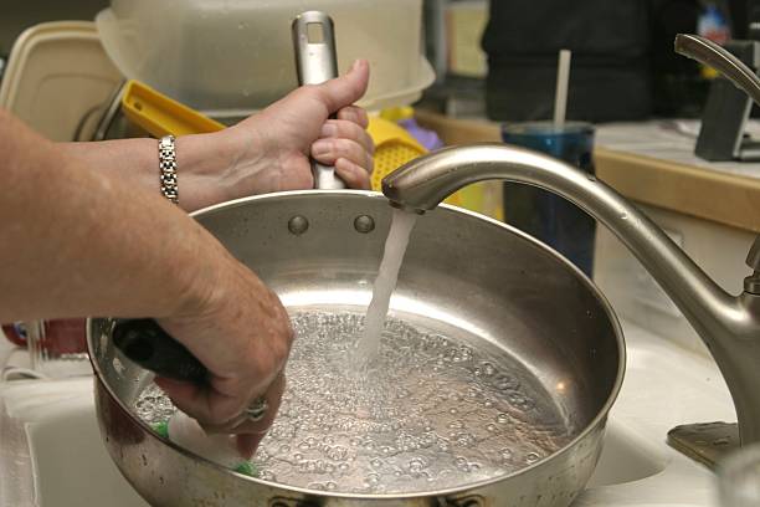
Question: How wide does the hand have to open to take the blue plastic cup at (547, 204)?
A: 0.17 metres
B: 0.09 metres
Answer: B

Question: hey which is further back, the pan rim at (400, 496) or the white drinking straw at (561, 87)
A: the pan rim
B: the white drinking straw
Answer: B

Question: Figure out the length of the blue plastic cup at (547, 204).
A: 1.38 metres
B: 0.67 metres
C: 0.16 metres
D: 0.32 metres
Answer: C

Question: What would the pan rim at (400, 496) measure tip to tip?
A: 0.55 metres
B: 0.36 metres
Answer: B

